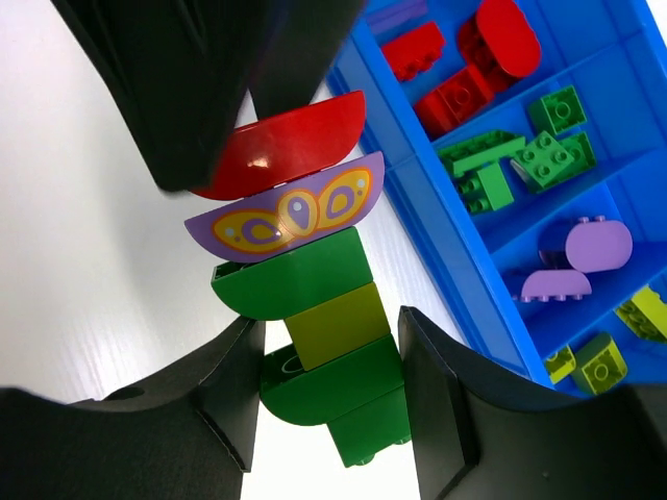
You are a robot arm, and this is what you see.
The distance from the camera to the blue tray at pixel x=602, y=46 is 29.9 cm.
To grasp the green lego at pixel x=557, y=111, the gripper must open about 4.1 cm.
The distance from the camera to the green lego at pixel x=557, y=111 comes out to 33.3 cm.
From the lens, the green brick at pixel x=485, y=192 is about 29.6 cm away.
